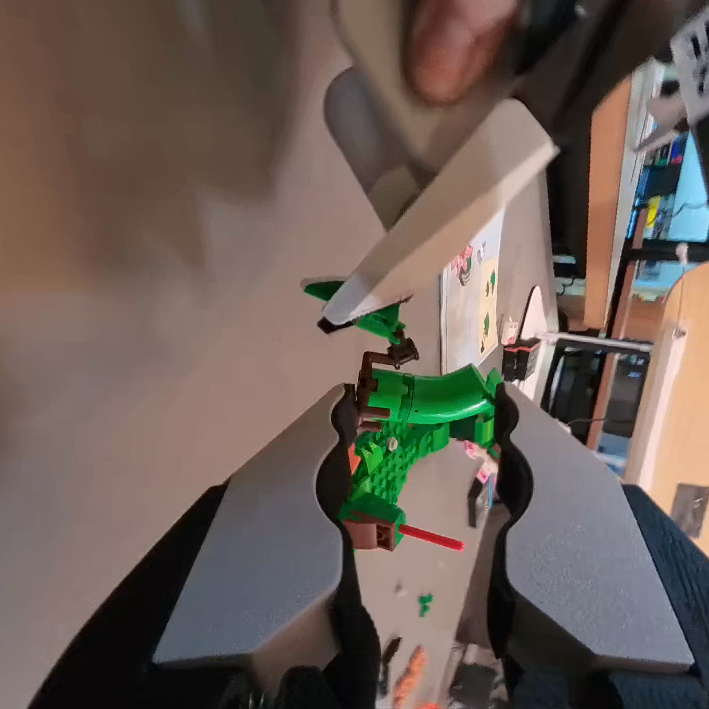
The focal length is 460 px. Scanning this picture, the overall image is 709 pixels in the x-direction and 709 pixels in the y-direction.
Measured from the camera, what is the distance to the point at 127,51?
132mm

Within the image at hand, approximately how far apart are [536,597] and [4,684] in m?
0.13

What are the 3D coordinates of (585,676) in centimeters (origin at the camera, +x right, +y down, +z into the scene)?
(3.1, 4.4, 5.3)

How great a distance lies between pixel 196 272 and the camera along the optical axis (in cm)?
15.2

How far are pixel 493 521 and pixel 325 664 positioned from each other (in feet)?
2.03

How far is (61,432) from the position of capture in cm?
12.3

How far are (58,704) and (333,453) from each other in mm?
59

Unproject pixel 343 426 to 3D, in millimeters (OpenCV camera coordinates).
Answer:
(-2, 19, 118)

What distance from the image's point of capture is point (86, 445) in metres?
0.13

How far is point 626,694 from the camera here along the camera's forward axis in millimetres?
47

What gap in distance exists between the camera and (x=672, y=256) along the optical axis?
5.822ft

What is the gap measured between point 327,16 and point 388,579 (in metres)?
0.30

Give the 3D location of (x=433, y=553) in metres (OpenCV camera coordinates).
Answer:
(0.070, 0.175, 0.376)

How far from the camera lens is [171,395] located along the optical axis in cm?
14.8

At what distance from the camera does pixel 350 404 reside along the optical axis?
13.0 cm

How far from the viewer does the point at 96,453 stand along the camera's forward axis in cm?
13.0
